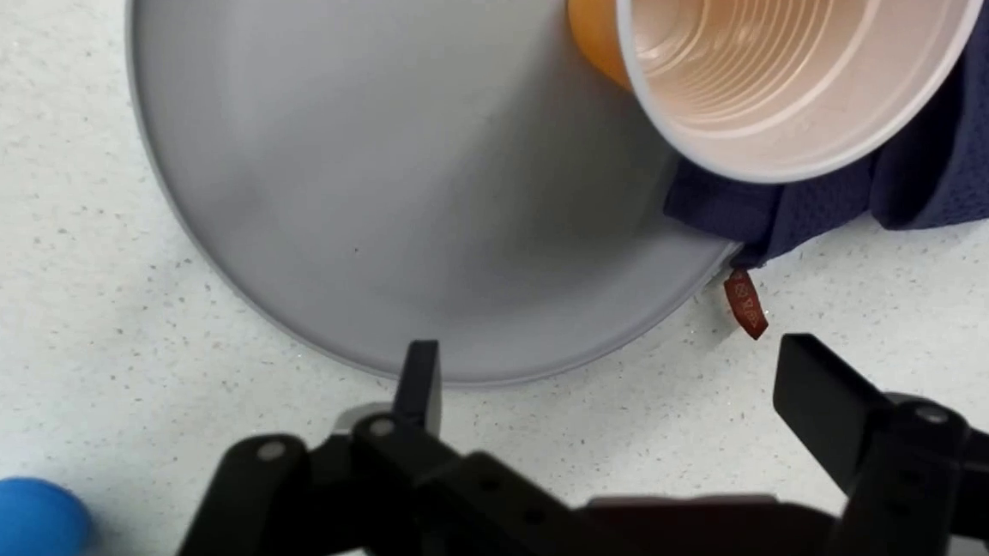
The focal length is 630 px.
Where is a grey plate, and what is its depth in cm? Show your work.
Location: (322, 178)
Endpoints: (164, 189), (666, 189)
Apparent size = 666 − 164 = 502 px
Physical size ≈ 21.6 cm
Depth = focal length × physical size / apparent size = 630 × 21.6 / 502 = 27.1 cm
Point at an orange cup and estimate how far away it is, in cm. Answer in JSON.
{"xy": [752, 67], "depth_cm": 21.8}
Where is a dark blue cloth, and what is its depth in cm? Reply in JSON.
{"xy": [966, 144], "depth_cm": 23.1}
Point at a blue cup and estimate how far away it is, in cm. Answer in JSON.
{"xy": [10, 538], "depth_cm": 28.9}
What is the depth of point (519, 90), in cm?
26.4
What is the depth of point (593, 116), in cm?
27.1
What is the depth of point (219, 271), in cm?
26.8
